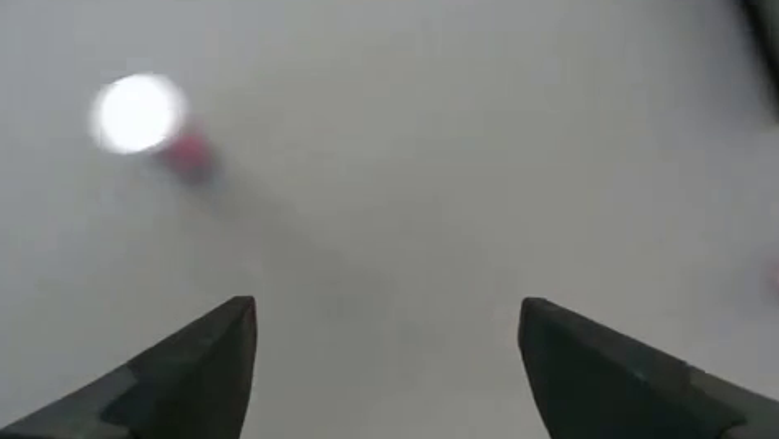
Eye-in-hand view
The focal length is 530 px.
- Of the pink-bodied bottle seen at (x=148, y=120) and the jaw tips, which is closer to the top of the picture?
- the pink-bodied bottle seen at (x=148, y=120)
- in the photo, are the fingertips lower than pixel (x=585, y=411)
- no
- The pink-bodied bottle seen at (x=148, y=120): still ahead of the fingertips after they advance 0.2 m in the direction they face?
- no
